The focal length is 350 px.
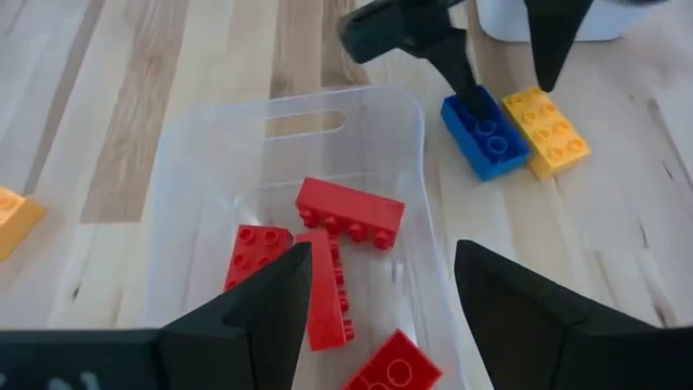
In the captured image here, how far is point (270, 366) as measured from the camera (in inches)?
2.70

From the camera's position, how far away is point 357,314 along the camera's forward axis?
22.1 cm

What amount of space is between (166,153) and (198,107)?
47 millimetres

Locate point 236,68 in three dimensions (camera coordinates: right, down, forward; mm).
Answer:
(-102, -113, 307)

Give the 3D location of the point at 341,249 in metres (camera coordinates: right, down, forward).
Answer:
(-0.007, 0.036, 0.239)

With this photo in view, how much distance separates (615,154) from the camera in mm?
258

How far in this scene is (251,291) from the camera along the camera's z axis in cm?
7.1

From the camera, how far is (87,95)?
0.994 ft

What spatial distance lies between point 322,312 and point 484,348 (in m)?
0.117

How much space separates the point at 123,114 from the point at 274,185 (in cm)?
15.2

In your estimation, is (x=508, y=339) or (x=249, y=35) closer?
(x=508, y=339)

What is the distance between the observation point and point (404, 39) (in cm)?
18.5

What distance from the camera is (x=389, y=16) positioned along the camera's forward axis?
17.8 cm

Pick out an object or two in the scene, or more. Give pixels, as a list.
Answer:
- clear plastic tray (206,141)

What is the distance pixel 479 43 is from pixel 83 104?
13.68 inches

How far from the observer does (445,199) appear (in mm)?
250

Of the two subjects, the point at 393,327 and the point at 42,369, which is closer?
the point at 42,369

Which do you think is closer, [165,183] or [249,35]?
[165,183]
